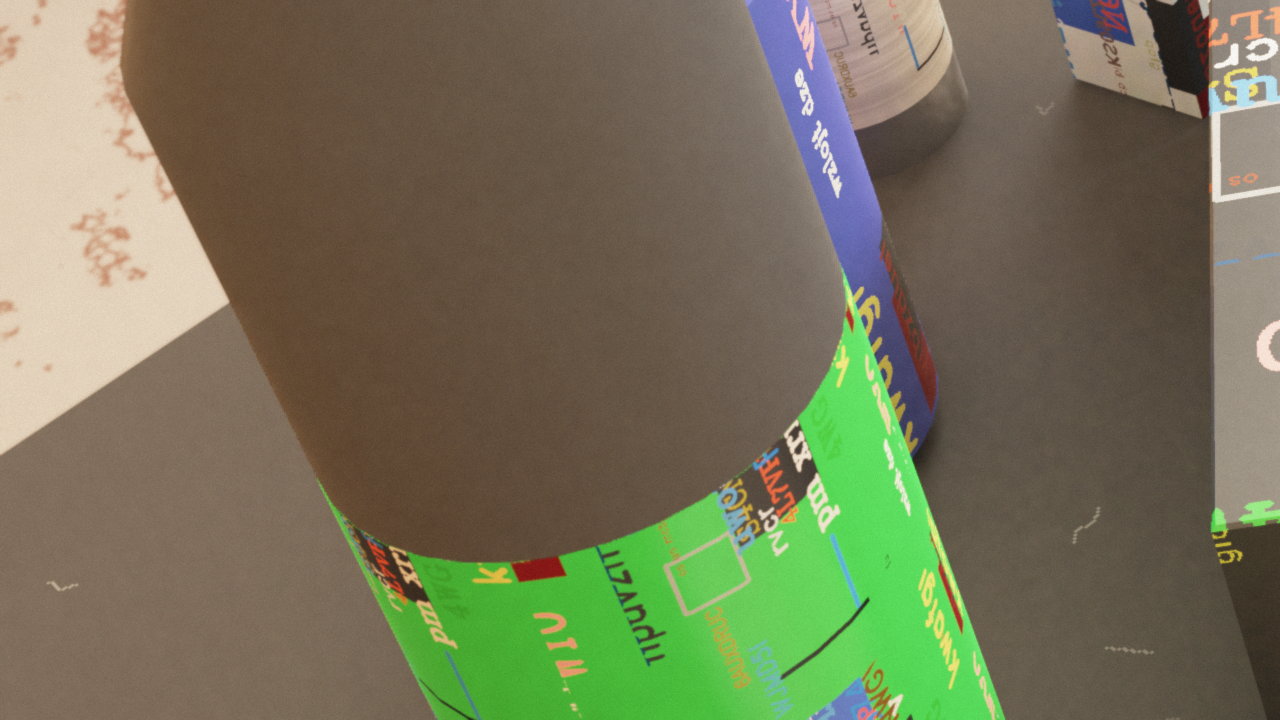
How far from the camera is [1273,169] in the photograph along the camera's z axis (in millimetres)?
700

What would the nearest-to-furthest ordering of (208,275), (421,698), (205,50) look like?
(205,50), (421,698), (208,275)

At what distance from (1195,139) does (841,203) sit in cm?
12.7

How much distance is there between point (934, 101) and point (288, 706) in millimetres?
202

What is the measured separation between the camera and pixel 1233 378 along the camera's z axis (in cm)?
66.2

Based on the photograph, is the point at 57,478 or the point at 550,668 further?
the point at 57,478

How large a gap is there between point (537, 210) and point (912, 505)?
110 millimetres

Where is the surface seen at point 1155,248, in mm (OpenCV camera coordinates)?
(110, -24, 812)

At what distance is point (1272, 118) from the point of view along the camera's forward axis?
71.2cm

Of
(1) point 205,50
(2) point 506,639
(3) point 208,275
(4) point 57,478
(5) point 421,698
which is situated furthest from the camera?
(3) point 208,275

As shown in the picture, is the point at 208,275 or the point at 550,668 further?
the point at 208,275

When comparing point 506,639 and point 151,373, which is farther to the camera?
point 151,373

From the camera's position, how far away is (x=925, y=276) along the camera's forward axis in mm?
829

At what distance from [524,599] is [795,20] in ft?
0.622

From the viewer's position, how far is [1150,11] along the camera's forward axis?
0.826 metres

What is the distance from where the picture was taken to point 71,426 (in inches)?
34.78

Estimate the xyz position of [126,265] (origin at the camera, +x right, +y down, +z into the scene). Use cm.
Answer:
(-29.0, -5.3, 214.9)

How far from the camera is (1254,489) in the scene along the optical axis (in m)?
0.640

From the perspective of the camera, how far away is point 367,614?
0.802 metres

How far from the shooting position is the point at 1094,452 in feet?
2.529

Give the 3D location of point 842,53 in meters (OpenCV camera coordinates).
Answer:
(0.045, -0.068, 0.837)

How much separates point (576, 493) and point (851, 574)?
0.055 m

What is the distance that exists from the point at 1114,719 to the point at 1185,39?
17.8cm
